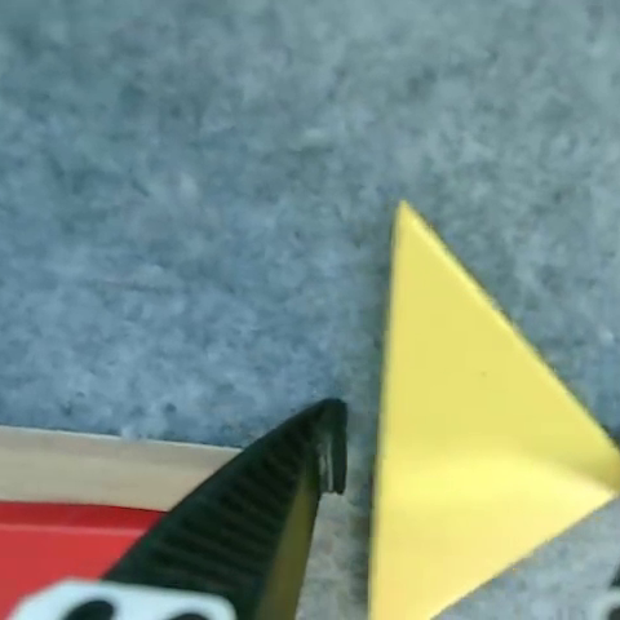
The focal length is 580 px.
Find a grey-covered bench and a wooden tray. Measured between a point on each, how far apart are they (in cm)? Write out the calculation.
Grey-covered bench: at (147, 155), depth ≈ 10.2 cm
Wooden tray: at (71, 454), depth ≈ 11.4 cm
Gap across the image ≈ 5.8 cm
Depth gap = 11.4 − 10.2 = 1.2 cm
Total distance = √(gap across the image² + depth gap²) = √(5.8² + 1.2²) = 5.9 cm
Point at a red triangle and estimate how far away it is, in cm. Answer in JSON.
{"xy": [18, 549], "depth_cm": 11.9}
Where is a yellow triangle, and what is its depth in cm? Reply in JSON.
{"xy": [466, 388], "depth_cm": 10.6}
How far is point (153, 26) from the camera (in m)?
0.096
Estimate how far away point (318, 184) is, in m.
0.103
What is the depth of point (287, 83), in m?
0.098
